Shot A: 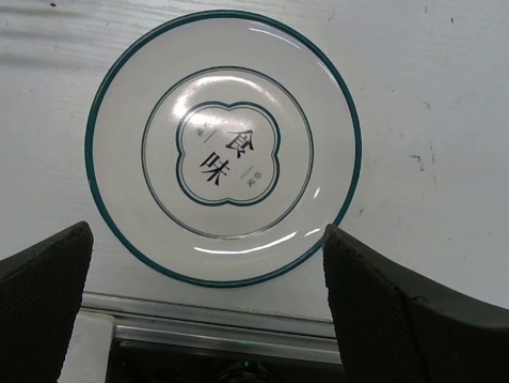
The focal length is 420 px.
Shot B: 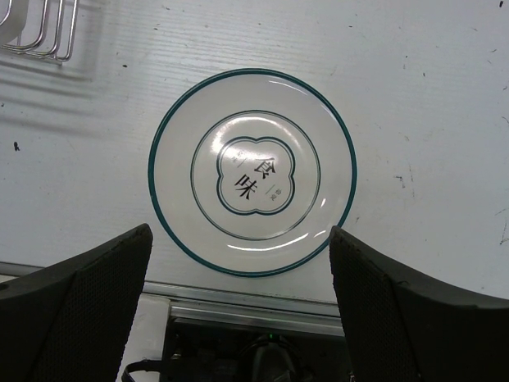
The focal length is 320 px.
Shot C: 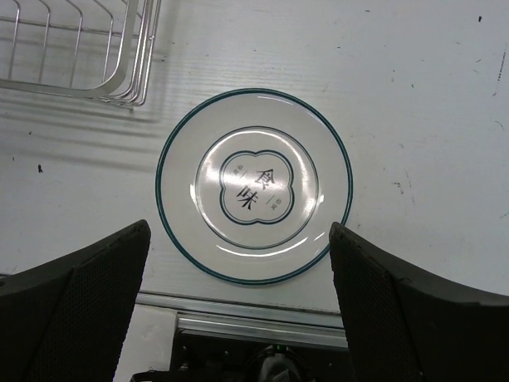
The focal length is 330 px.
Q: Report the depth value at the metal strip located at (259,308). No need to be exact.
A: Roughly 12 in.
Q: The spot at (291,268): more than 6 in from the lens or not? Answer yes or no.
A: Yes.
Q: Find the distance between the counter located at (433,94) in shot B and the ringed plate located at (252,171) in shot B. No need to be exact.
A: Roughly 7 in.
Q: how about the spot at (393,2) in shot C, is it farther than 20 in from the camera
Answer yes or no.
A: No.
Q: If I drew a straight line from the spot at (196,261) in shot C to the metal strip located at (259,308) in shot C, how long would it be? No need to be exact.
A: Roughly 3 in.
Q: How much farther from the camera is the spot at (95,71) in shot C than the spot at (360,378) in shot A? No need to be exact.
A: 8 in.
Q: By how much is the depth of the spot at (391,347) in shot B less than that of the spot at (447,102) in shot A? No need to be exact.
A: 9 in.
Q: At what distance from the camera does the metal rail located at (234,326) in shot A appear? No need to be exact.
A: Roughly 12 in.
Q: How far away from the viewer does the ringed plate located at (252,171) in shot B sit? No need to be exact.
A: Roughly 11 in.
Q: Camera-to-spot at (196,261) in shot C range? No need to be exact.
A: Roughly 12 in.
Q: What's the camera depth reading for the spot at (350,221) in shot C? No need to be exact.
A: Roughly 12 in.
